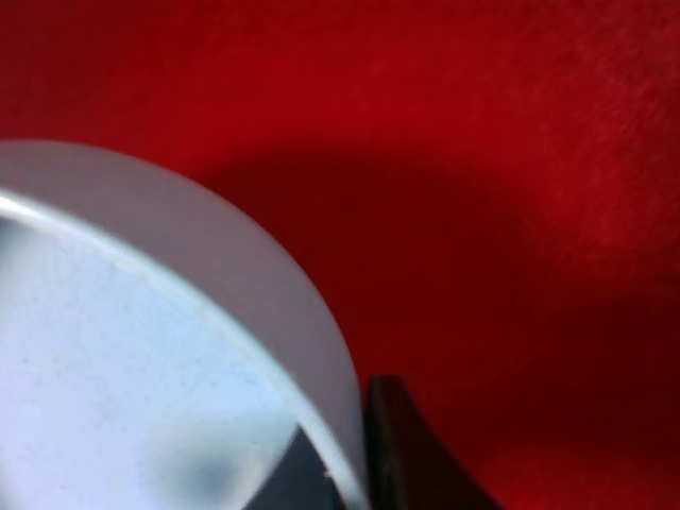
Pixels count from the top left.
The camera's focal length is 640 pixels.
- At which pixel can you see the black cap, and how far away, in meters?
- No black cap visible
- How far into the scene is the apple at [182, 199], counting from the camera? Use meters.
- No apple visible
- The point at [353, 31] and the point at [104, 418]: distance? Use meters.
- ~0.119 m
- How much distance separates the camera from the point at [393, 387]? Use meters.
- ~0.109 m
